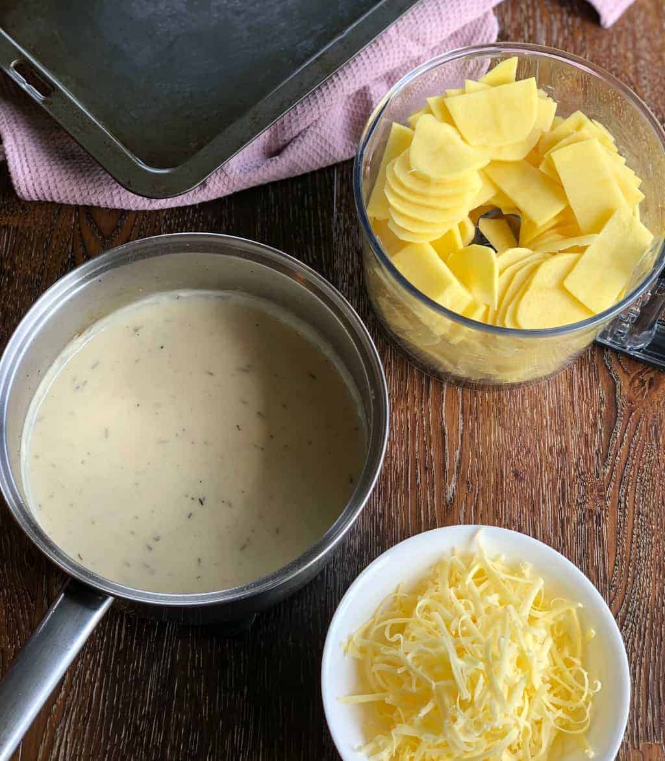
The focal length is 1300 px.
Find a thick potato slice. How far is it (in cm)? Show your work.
Pixel: (608, 261)
Endpoints: (582, 303), (636, 218)
Apparent size = √((636 − 582)² + (303 − 218)²) = 101 px
True size ≈ 5.4 cm
Depth = focal length × true size ÷ apparent size = 1300 × 5.4 ÷ 101 = 69.5 cm
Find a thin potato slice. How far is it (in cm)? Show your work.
Pixel: (389, 154)
Endpoints: (373, 216), (402, 124)
Apparent size = √((402 − 373)² + (216 − 124)²) = 96 px
True size ≈ 5.4 cm
Depth = focal length × true size ÷ apparent size = 1300 × 5.4 ÷ 96 = 73.1 cm
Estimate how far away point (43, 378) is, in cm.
72.1
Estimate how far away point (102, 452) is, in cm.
70.8
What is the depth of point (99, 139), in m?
0.750
